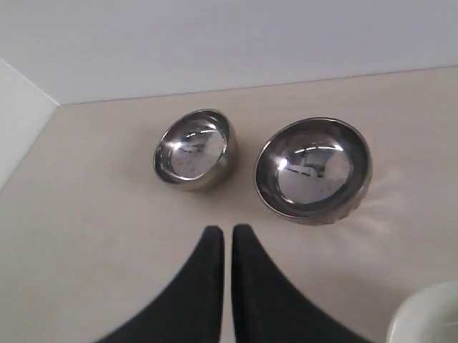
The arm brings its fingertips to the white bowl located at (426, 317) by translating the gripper 18.3 centimeters to the right, 17.8 centimeters down and 14.8 centimeters forward.
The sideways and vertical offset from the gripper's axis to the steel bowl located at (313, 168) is 11.4 centimeters to the right and 10.0 centimeters down.
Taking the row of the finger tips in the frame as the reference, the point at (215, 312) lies below it.
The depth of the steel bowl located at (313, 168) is 45.2 centimeters.
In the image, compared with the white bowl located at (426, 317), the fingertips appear higher.
